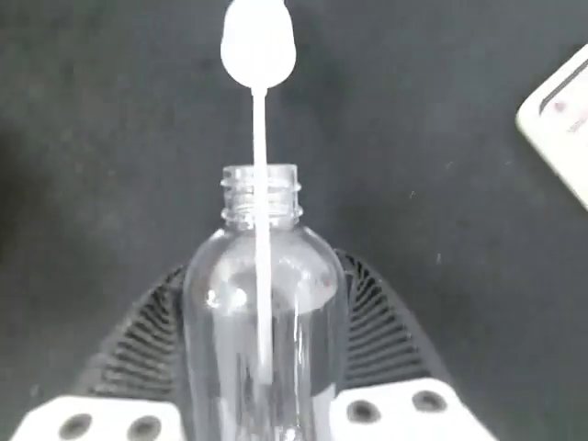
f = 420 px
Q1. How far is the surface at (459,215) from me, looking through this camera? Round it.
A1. 6 in

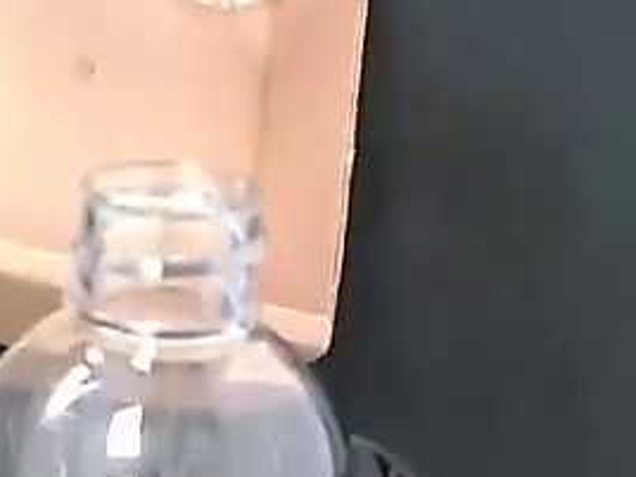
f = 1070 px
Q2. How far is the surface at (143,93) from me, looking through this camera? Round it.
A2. 10 in

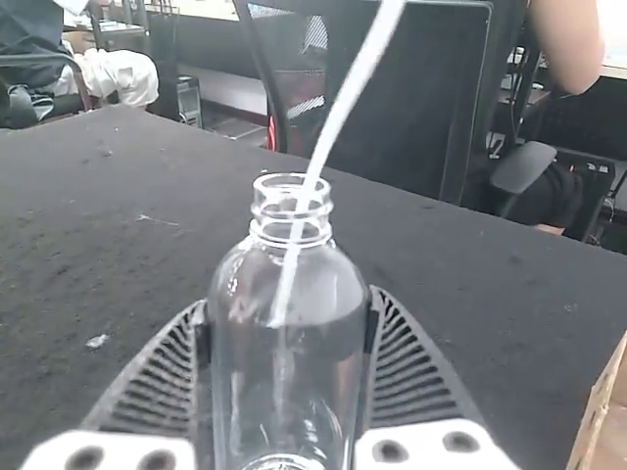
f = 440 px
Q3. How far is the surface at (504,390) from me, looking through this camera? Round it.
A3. 10 in

